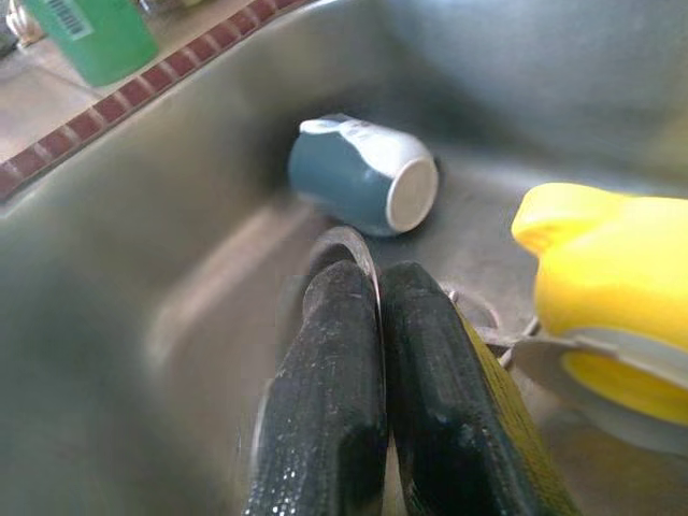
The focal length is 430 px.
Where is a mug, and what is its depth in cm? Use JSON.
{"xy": [369, 172], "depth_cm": 29.3}
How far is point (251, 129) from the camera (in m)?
0.338
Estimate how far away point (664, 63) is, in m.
0.200
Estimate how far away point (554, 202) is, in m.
0.185
